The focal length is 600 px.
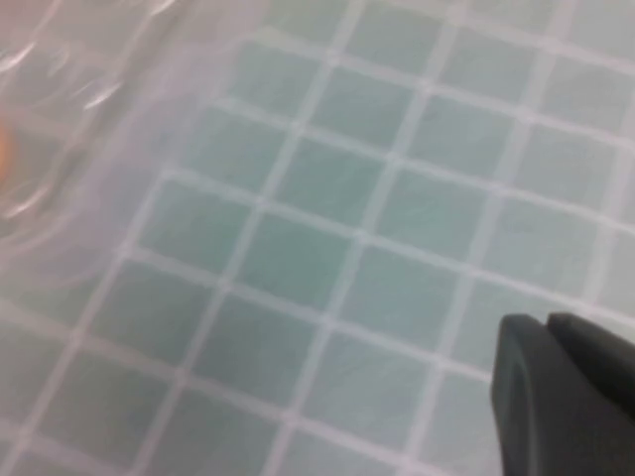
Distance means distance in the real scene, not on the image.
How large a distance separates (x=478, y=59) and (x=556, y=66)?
3.6cm

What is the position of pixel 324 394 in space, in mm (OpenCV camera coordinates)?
(6, 60, 240)

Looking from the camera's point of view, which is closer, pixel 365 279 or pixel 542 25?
pixel 365 279

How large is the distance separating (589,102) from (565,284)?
8.9 centimetres

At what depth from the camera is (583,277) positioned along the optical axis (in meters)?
0.251

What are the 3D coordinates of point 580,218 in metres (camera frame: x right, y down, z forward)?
(0.116, -0.011, 0.259)

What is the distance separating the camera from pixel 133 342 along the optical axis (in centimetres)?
25.0

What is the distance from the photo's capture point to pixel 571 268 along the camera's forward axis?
0.828 feet

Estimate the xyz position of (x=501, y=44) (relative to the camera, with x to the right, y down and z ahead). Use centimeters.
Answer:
(9.2, -9.6, 28.9)

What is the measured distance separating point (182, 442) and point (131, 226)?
0.096 meters

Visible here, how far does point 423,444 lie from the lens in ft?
0.759

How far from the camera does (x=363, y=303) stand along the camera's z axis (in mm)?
252

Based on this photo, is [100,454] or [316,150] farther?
[316,150]

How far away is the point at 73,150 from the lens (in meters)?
0.277

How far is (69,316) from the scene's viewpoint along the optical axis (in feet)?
0.836

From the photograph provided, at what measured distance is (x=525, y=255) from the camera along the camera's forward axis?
25.5cm

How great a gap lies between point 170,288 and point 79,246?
0.045 m

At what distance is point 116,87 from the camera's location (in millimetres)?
287

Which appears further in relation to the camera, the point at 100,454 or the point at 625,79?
the point at 625,79

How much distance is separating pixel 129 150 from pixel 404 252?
135 mm

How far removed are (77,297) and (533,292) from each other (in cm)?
19.2
